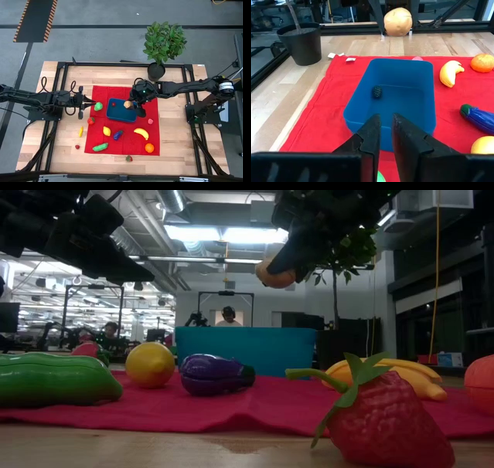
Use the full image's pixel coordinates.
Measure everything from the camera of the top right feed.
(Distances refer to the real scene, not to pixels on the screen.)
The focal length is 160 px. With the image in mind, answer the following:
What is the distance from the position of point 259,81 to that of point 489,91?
0.55 m

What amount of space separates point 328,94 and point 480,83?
0.34 m

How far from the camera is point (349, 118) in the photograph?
9.45 inches

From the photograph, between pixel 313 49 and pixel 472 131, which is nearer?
pixel 472 131

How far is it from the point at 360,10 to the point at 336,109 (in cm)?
77.0

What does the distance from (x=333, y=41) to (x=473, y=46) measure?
19.35 inches

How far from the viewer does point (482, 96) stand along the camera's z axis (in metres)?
0.33

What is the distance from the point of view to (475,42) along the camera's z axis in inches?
21.62

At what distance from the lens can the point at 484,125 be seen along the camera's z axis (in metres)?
0.26

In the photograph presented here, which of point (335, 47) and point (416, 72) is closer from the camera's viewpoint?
point (416, 72)

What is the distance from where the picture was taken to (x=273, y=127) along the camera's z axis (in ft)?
0.99

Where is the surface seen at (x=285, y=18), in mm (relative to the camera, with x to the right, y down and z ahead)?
(-1814, -1497, 3378)

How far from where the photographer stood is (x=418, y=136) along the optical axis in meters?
0.07

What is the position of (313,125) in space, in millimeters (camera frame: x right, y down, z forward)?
(-110, 64, 300)

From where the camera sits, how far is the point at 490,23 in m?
0.60

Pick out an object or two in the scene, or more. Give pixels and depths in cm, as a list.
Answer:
- dark berry (376,92): 34.4 cm

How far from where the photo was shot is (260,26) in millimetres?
3402

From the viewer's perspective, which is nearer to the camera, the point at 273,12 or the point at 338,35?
the point at 338,35
